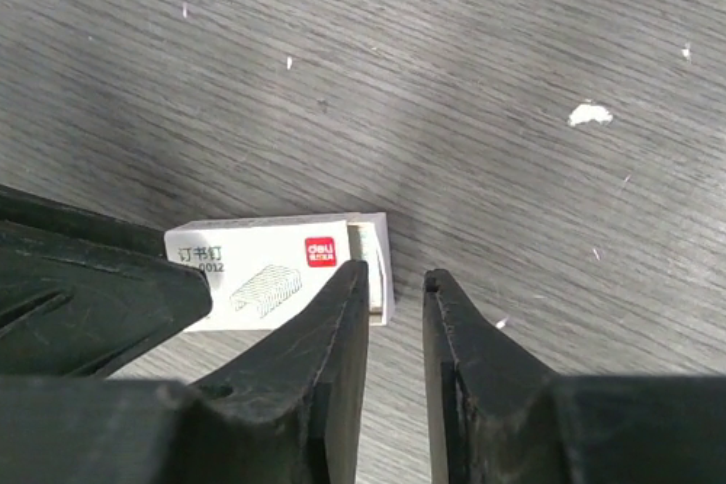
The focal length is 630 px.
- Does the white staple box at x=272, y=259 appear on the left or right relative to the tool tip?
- Left
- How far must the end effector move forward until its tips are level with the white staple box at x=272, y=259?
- 1.7 cm
